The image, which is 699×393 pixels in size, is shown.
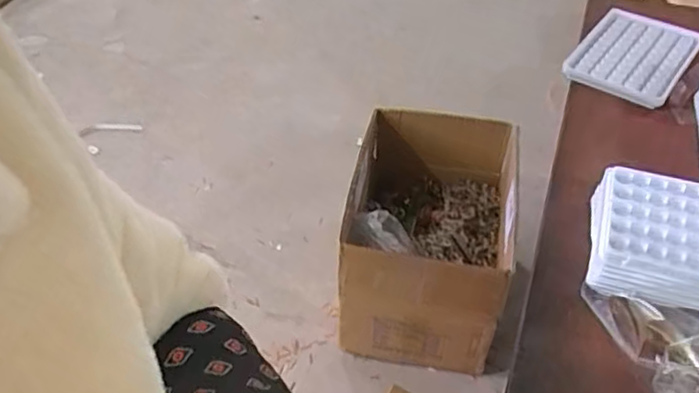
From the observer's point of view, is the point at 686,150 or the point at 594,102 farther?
the point at 594,102

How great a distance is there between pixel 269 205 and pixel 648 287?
1146mm

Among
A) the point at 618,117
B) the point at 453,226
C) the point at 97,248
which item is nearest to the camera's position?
the point at 97,248

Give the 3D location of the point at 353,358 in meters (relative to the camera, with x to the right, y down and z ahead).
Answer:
(0.008, 0.311, 1.186)

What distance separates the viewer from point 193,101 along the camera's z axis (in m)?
1.747

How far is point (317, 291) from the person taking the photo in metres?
1.261

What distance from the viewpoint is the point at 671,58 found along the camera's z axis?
2.000 ft

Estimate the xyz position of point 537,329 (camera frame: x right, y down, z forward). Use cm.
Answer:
(12.5, 8.8, 41.0)

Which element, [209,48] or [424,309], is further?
[209,48]

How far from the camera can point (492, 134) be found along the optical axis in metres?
1.226

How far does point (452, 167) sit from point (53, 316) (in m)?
1.183

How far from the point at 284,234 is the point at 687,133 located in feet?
3.273

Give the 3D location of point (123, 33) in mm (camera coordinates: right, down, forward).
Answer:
(-743, -536, 2029)

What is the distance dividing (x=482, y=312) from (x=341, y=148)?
76.9 centimetres

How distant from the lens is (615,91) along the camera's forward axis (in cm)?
58.0

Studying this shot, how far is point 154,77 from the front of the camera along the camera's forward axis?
184.9 centimetres

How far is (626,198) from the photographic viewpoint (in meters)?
0.443

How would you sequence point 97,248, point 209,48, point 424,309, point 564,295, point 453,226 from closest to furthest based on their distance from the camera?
point 97,248, point 564,295, point 424,309, point 453,226, point 209,48

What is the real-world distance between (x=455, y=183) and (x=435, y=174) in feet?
0.155

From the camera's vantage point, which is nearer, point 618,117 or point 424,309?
point 618,117

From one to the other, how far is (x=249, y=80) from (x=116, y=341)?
160.2 centimetres

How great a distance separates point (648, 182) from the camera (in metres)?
0.448

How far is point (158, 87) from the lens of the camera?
5.941 ft
